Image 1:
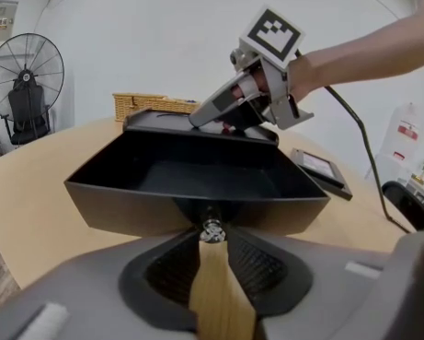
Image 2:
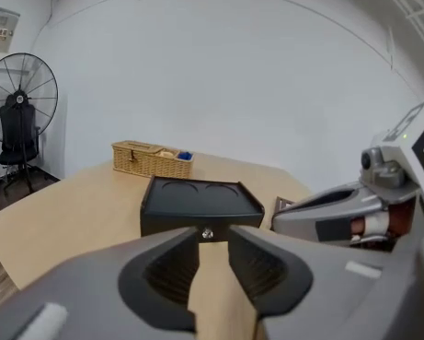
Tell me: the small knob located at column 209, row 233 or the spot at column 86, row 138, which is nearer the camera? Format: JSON {"answer": "small knob located at column 209, row 233"}
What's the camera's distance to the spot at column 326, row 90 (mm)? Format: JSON {"answer_mm": 779}
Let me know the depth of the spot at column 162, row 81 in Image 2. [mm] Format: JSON {"answer_mm": 835}
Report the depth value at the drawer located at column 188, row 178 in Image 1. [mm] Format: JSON {"answer_mm": 195}
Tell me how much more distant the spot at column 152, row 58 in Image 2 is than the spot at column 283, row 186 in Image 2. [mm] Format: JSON {"answer_mm": 132}
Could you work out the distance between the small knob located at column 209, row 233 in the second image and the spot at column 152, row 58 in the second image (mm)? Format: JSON {"answer_mm": 1145}
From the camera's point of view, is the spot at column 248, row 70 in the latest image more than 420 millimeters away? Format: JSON {"answer": true}
